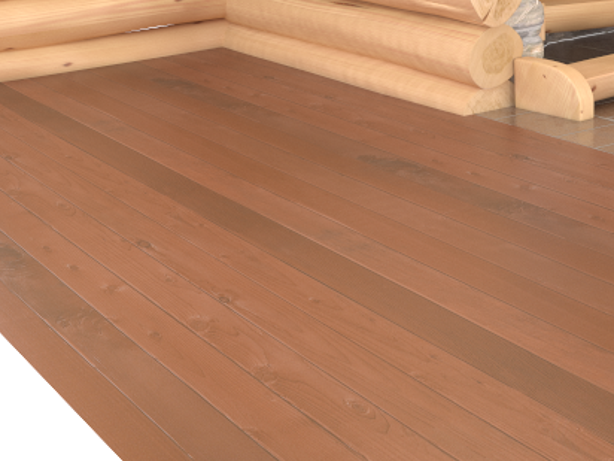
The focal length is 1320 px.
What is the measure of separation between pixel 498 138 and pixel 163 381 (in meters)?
3.06

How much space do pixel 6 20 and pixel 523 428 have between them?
6.23 metres

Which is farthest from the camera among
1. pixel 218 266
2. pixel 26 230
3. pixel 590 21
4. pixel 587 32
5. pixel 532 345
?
pixel 587 32

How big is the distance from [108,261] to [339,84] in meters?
3.24

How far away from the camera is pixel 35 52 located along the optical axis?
914cm

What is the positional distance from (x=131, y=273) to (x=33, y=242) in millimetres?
679

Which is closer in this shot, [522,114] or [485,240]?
[485,240]

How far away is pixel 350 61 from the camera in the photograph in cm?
820

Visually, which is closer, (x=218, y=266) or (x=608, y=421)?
(x=608, y=421)

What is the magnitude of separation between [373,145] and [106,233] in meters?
1.66

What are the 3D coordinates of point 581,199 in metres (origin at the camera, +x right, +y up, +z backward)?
(1.17, 0.13, -5.60)

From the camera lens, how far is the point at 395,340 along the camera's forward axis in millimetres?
4295

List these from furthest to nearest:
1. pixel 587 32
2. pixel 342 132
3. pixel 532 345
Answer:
pixel 587 32 > pixel 342 132 > pixel 532 345

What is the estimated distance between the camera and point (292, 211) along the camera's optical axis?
5745 millimetres

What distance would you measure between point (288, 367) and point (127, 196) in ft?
7.31

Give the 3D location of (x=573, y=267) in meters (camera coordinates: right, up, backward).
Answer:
(0.98, -0.14, -4.81)

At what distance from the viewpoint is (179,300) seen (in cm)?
480

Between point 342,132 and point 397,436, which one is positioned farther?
point 342,132

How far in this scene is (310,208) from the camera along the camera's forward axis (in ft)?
18.9

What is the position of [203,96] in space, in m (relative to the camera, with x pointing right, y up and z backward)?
(-0.63, 0.82, -8.15)

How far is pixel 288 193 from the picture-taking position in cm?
601

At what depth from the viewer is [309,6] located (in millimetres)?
8653

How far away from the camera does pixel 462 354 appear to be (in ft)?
13.6
